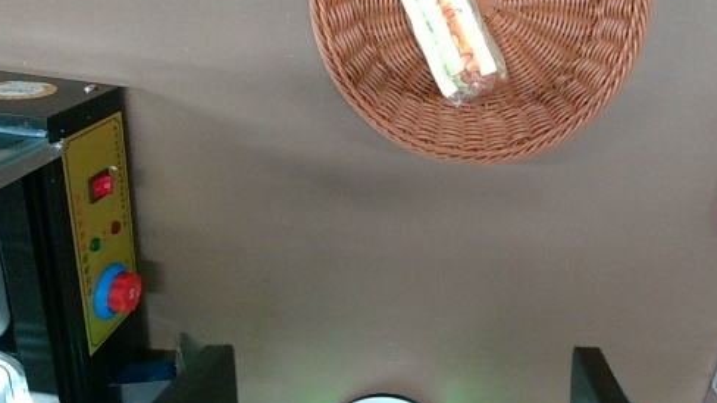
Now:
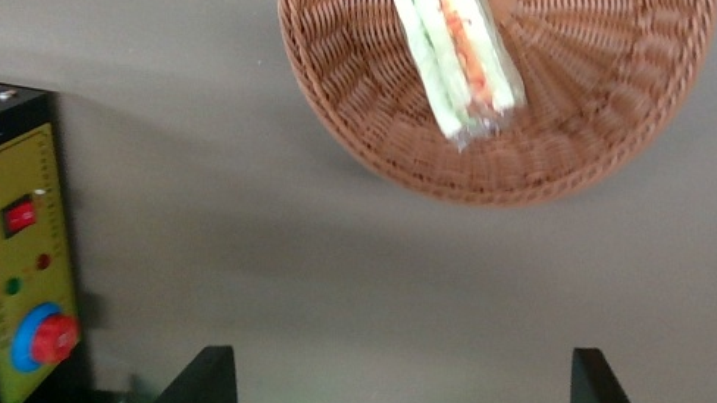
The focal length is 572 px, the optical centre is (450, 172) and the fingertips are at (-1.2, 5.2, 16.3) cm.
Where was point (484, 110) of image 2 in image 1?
[473, 76]
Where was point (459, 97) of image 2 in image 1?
[454, 67]
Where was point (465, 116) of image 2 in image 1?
[459, 81]
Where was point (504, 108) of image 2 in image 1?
[489, 73]
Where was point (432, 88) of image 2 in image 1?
[433, 61]
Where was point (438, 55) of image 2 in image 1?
[437, 37]
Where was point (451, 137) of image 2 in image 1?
[449, 98]
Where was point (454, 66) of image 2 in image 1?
[450, 45]
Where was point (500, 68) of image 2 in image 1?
[485, 45]
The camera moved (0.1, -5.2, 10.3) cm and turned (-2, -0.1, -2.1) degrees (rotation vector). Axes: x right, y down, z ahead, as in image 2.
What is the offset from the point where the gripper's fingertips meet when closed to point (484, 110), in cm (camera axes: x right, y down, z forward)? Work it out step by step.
Match in image 1: (473, 76)
Lens distortion: small
With the camera's turn undone = (473, 76) rotated by (2, 0.1, 2.1) degrees = (478, 56)
Disparity in y = 56 - 110 = -54 px
Pixels from centre = 56 - 172 = -116 px
Depth = (focal length · move down - pixels from centre · move ahead) / disparity = (572 · (-5.2) - (-116) · 10.3) / (-54) = (-2974.4 - (-1194.8)) / (-54) = -1779.6 / (-54) = 33.0 cm
Right of the camera = (x - centre x) · depth / focal length = (484 - 450) · 33.0 / 572 = 2.0 cm
Down from the camera = (y - centre y) · depth / focal length = (110 - 172) · 33.0 / 572 = -3.6 cm
From the fingertips = (right, down, depth) - fingertips = (2.0, -3.6, 33.0) - (-1.2, 5.2, 16.3) = (3.2, -8.8, 16.7) cm
Would closing now pinch that exact spot? no
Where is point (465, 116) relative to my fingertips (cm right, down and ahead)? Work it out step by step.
Match in image 1: (459, 81)
Lens distortion: small
With the camera's turn undone = (459, 81) rotated by (2, 0.1, 2.1) degrees = (464, 61)
Disparity in y = 61 - 116 = -55 px
Pixels from centre = 61 - 172 = -111 px
Depth = (focal length · move down - pixels from centre · move ahead) / disparity = (572 · (-5.2) - (-111) · 10.3) / (-55) = (-2974.4 - (-1143.3)) / (-55) = -1831.1 / (-55) = 33.3 cm
Right of the camera = (x - centre x) · depth / focal length = (465 - 450) · 33.3 / 572 = 0.9 cm
Down from the camera = (y - centre y) · depth / focal length = (116 - 172) · 33.3 / 572 = -3.3 cm
From the fingertips = (right, down, depth) - fingertips = (0.9, -3.3, 33.3) - (-1.2, 5.2, 16.3) = (2.1, -8.5, 17.0) cm
Would closing now pinch that exact spot? no
